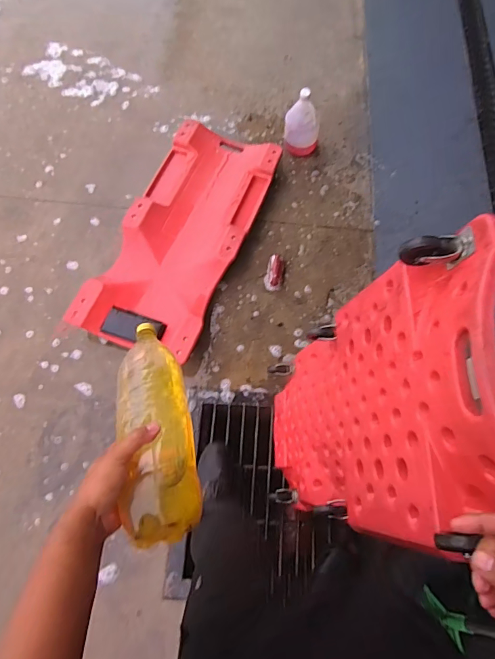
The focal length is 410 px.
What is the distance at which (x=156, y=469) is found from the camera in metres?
0.523

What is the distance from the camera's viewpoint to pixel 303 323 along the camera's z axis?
156.1 centimetres

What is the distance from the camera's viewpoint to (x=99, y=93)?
6.545ft

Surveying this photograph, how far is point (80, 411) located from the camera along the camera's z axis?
4.955 ft

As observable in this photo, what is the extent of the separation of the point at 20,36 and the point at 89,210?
1180mm

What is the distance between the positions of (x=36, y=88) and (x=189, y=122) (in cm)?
84.4

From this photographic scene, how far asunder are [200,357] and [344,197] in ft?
3.047

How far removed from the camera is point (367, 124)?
1.899 m

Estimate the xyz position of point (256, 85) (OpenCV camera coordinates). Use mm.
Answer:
(46, -1215, 1984)

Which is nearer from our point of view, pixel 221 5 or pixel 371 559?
pixel 371 559

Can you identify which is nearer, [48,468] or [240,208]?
[48,468]

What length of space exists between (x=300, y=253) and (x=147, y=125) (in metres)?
0.969

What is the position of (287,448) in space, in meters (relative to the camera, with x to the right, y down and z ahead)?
(0.126, 0.364, 1.272)

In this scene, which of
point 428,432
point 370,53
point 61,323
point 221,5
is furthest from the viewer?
point 221,5

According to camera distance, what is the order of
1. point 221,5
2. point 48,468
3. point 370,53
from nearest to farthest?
point 48,468 < point 370,53 < point 221,5

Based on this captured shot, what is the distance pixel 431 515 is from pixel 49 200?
1.860m

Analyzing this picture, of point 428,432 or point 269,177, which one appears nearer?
point 428,432

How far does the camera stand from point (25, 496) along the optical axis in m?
1.433

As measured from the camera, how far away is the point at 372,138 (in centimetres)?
179.9

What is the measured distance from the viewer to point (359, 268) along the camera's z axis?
1.625 meters

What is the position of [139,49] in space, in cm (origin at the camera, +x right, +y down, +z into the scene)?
(-55.2, -143.6, 207.3)

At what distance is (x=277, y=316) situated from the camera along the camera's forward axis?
5.192 ft

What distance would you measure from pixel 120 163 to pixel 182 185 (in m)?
0.335
